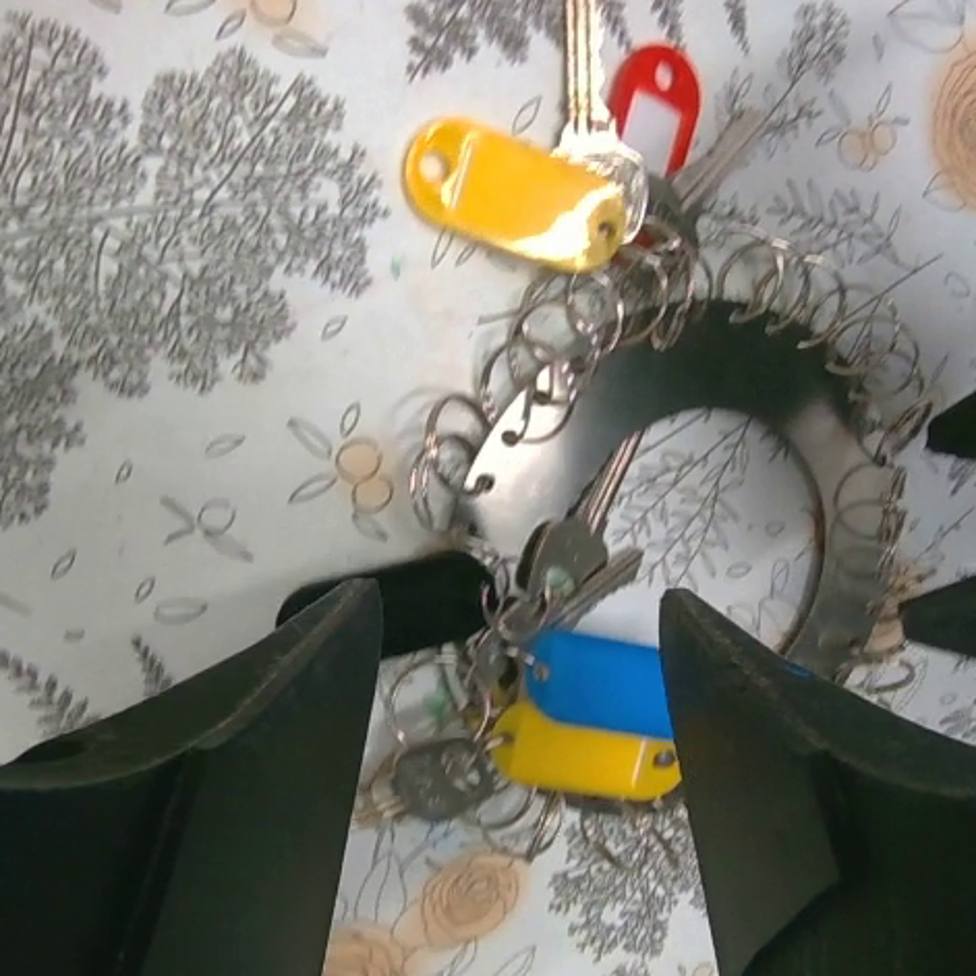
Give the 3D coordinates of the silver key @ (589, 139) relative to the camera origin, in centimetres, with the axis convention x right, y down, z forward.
(1.4, -8.1, 18.1)

